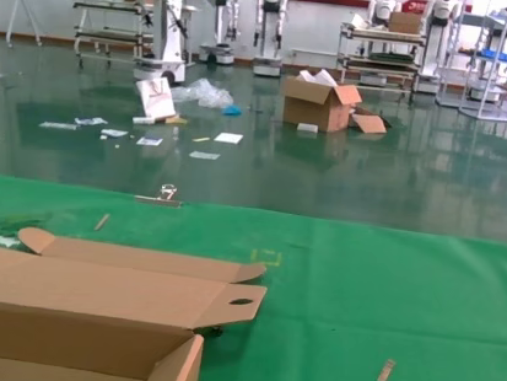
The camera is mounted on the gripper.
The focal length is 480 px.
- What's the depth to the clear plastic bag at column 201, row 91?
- approximately 192.9 inches
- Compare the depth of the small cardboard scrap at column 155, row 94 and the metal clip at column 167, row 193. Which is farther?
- the small cardboard scrap
